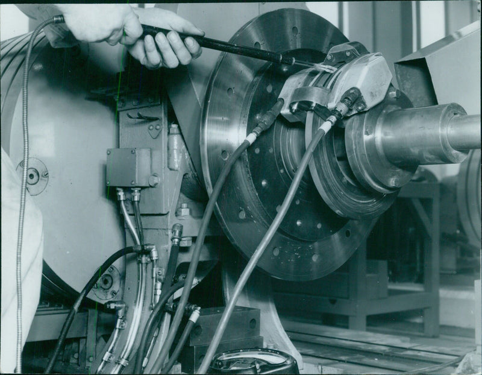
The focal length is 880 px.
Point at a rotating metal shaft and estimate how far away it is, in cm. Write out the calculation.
Position in the image: (429, 135)
Edge pixels: (379, 139), (479, 131)
Span in the image = √((479 - 379)² + (139 - 131)²) = 100 px
Physical span ≈ 17.1 cm
Distance = focal length × physical span / span in the image = 880 × 17.1 / 100 = 150.5 cm
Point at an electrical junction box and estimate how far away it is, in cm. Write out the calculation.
Position in the image: (128, 167)
Edge pixels: (106, 170), (151, 164)
Span in the image = √((151 - 106)² + (170 - 164)²) = 45 px
Physical span ≈ 8.5 cm
Distance = focal length × physical span / span in the image = 880 × 8.5 / 45 = 166.2 cm
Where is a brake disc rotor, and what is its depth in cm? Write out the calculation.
Position in the image: (273, 154)
Edge pixels: (253, 21), (290, 279)
Span in the image = √((290 - 253)² + (279 - 21)²) = 261 px
Physical span ≈ 47.9 cm
Distance = focal length × physical span / span in the image = 880 × 47.9 / 261 = 161.5 cm
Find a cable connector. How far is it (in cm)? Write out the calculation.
Position in the image: (269, 118)
Edge pixels: (255, 134), (283, 99)
Span in the image = √((283 - 255)² + (134 - 99)²) = 45 px
Physical span ≈ 7.9 cm
Distance = focal length × physical span / span in the image = 880 × 7.9 / 45 = 154.5 cm
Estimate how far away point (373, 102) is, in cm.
151.1
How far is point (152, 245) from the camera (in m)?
1.603
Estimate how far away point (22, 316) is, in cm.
129.6
